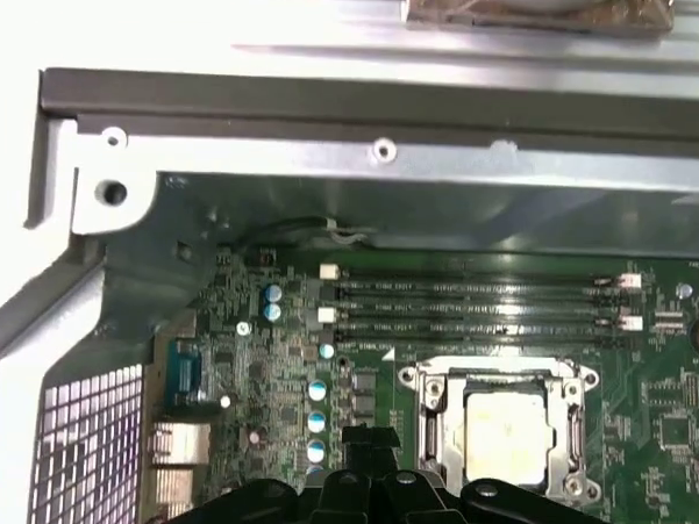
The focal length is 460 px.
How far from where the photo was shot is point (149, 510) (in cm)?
19.3

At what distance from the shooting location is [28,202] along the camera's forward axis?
81mm

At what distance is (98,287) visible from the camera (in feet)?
0.315

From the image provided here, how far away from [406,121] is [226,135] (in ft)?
0.112

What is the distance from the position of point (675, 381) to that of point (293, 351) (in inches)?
7.88

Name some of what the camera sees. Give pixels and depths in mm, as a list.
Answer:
- cpu (505,432): 224 mm

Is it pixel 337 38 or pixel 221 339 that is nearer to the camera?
pixel 221 339

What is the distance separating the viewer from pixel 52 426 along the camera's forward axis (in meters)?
0.125

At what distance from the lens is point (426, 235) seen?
0.214 meters

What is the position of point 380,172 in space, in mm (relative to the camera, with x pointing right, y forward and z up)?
(6, 88, 17)

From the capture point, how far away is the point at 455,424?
0.737ft

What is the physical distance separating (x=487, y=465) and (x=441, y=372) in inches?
1.94

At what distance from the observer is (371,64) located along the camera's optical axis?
0.276 meters

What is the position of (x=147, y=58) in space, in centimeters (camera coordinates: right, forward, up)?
(-11.5, 25.9, 11.6)

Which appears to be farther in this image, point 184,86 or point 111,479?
point 111,479

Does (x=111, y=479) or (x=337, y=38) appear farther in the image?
(x=337, y=38)

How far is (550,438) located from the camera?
8.95 inches

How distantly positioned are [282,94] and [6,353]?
0.252ft
